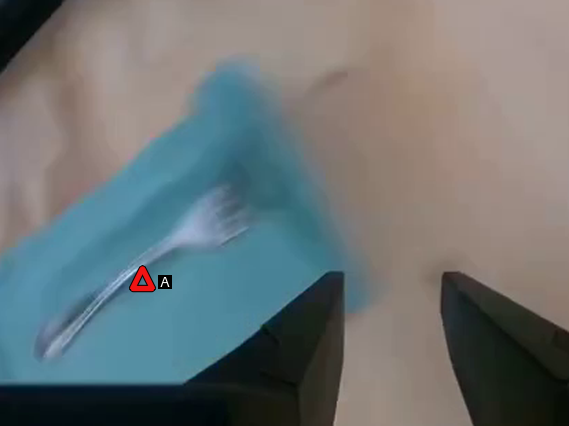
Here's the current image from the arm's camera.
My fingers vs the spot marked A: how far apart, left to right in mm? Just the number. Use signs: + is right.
-113

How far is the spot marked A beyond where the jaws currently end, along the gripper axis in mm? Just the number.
95

